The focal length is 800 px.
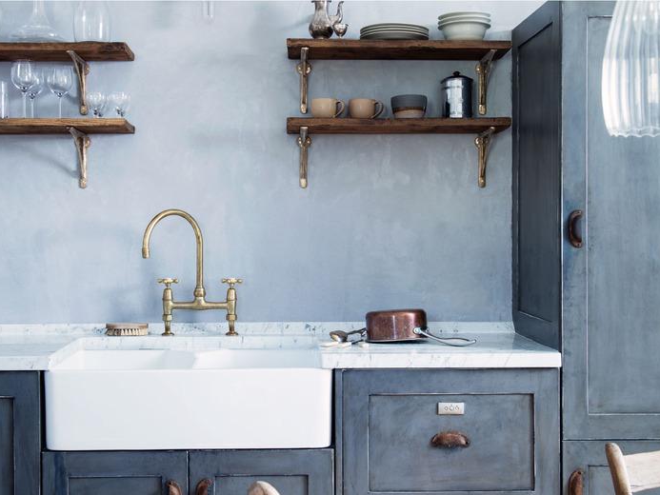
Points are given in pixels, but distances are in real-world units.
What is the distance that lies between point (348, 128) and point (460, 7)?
629mm

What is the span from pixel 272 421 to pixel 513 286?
3.44 ft

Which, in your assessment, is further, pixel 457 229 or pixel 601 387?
pixel 457 229

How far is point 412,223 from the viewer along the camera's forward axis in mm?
2807

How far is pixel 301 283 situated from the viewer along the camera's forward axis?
2.80 meters

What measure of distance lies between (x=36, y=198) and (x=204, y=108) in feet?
2.16

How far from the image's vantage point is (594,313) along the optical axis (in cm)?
229

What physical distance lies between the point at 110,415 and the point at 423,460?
88 centimetres

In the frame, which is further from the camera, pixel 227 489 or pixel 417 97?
pixel 417 97

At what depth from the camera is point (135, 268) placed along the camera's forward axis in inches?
109

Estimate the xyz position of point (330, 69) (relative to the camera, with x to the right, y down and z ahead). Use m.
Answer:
(0.00, -0.63, 2.79)

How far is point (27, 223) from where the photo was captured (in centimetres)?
274

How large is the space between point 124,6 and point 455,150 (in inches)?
49.6

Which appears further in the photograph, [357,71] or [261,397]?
[357,71]

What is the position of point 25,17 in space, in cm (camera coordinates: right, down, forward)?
(-105, -79, 273)

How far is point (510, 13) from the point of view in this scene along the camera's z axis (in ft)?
9.24

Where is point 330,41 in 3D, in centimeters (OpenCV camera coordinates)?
(0, -67, 258)

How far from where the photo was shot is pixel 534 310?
2.55m

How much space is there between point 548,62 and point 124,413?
1.61m

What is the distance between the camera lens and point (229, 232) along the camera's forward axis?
277 cm

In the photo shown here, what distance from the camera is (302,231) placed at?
2.79 meters
